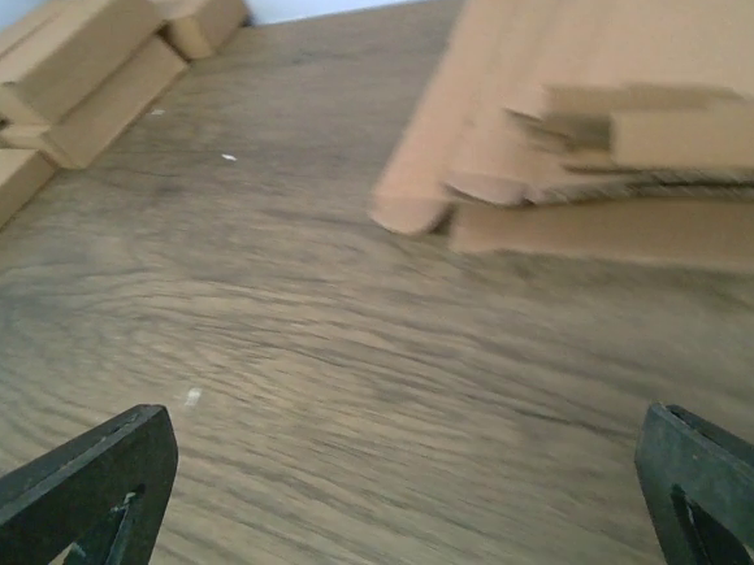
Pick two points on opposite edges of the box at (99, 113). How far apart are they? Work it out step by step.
Actual size ~ 19.5 cm
Edges: (40, 150), (184, 62)
Size in the image = sqrt((184 - 40)**2 + (150 - 62)**2) = 169 px
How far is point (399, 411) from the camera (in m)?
0.251
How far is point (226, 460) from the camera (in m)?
0.266
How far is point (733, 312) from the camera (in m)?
0.225
